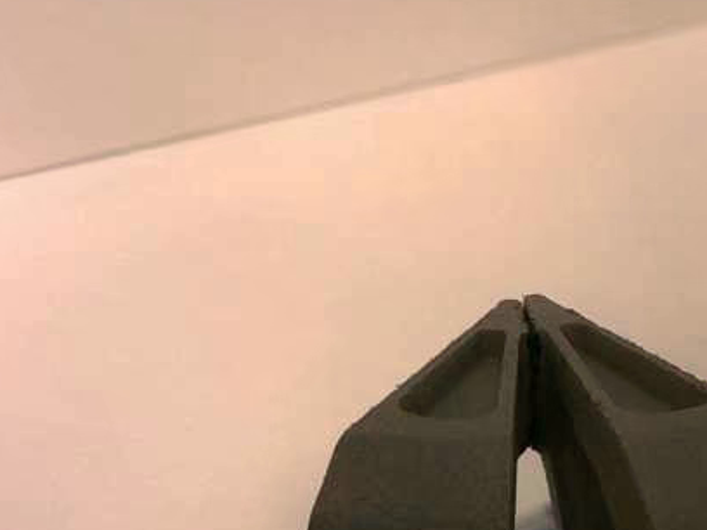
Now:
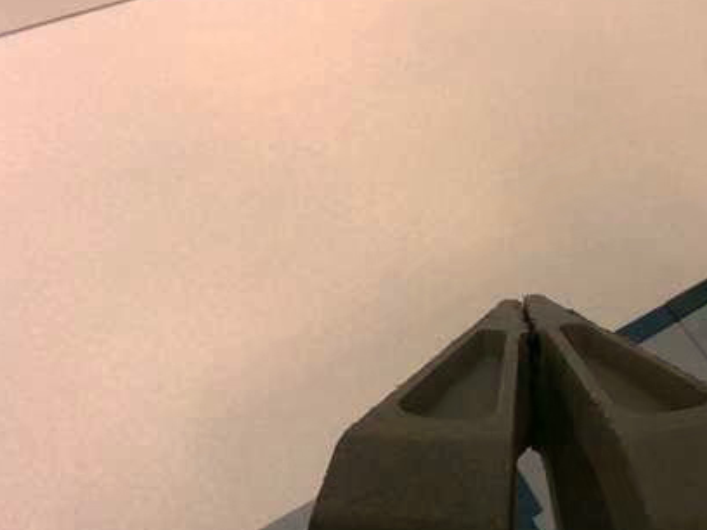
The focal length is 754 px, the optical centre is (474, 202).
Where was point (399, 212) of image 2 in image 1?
[465, 328]
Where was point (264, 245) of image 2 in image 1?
[341, 351]
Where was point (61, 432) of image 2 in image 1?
[149, 514]
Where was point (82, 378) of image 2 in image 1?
[171, 464]
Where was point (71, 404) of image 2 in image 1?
[160, 488]
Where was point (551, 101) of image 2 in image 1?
[606, 234]
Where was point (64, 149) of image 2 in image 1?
[169, 256]
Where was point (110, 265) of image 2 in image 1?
[202, 362]
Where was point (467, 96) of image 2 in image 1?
[528, 226]
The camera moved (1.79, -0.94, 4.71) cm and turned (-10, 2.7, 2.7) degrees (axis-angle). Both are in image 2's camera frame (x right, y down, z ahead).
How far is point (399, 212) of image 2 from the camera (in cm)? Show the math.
In image 1: (465, 328)
Lens distortion: small
With the camera's turn undone = (465, 328) rotated by (10, -2.7, -2.7) degrees = (433, 196)
Disparity in x = 433 - 399 = 34 px
Pixels from centre = 433 - 474 = -41 px
Depth = (focal length * move right - pixels from centre * move ahead) / disparity = (754 * 1.79 - (-41) * 4.71) / 34 = (1349.66 - (-193.11)) / 34 = 1542.77 / 34 = 45.4 cm
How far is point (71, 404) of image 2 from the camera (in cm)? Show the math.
In image 1: (160, 488)
Lens distortion: small
With the camera's turn undone = (160, 488) rotated by (10, -2.7, -2.7) degrees = (145, 364)
Disparity in x = 145 - 71 = 74 px
Pixels from centre = 145 - 474 = -329 px
Depth = (focal length * move right - pixels from centre * move ahead) / disparity = (754 * 1.79 - (-329) * 4.71) / 74 = (1349.66 - (-1549.59)) / 74 = 2899.25 / 74 = 39.2 cm
